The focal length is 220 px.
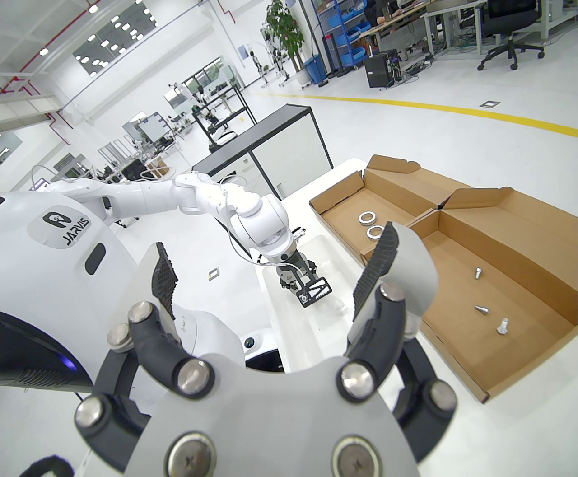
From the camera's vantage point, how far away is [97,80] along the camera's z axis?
492.4 cm

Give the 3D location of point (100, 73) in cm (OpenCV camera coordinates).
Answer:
(-421.9, -371.2, 484.0)

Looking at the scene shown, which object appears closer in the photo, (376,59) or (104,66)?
(376,59)

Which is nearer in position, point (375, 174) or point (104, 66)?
point (375, 174)

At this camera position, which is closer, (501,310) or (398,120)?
(501,310)

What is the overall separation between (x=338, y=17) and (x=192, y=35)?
3.369 meters

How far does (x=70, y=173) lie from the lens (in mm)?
5303

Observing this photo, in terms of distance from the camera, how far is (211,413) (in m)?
0.051

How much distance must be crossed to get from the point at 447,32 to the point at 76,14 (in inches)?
281.13

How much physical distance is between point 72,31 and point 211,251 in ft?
20.411

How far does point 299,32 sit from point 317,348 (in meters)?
5.332

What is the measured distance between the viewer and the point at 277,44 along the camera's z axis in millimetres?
4741

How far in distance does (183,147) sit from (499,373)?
534.5 cm

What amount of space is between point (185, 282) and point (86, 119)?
19.603 ft

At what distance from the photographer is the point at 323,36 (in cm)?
411.2

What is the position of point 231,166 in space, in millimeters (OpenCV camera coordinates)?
(-237, -313, 1075)

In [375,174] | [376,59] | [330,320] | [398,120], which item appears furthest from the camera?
[376,59]

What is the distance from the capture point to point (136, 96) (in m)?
5.236

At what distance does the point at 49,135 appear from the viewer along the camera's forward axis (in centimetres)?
515.1

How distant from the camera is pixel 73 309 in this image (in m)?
0.290

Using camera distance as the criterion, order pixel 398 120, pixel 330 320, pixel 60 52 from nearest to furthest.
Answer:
pixel 330 320
pixel 398 120
pixel 60 52

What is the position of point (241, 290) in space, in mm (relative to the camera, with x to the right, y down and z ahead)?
(-304, 480, 1743)

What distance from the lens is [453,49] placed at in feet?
9.932
